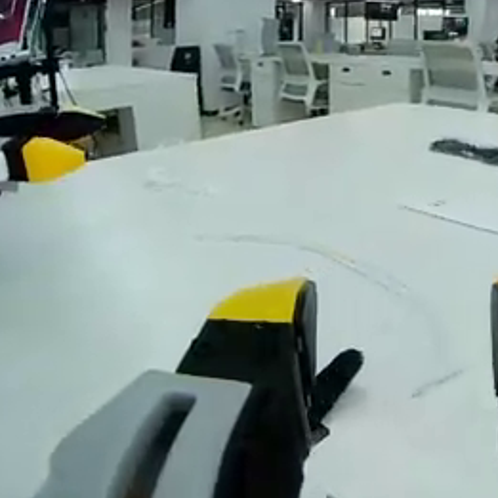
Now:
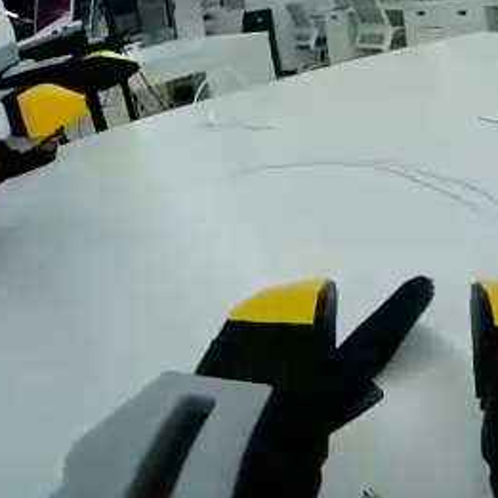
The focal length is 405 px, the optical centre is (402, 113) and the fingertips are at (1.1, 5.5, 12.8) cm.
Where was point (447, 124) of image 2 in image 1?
[369, 210]
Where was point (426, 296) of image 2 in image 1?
[356, 364]
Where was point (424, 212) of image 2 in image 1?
[351, 295]
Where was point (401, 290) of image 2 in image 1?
[338, 359]
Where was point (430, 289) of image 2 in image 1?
[360, 359]
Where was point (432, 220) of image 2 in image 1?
[357, 303]
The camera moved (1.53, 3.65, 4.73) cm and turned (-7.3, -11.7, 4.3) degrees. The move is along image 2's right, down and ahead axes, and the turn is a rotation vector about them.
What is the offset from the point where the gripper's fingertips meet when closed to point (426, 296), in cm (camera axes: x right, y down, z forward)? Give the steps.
Match in image 1: (356, 364)
Lens distortion: too large to triangulate
Depth ≈ 14.8 cm
Right of the camera ≈ 1.0 cm
Down from the camera ≈ 7.2 cm
From the fingertips = (right, down, depth) - fingertips = (1.0, 7.2, 14.8) - (1.1, 5.5, 12.8) = (-0.1, 1.7, 2.0) cm
Would the fingertips close on that exact spot? no
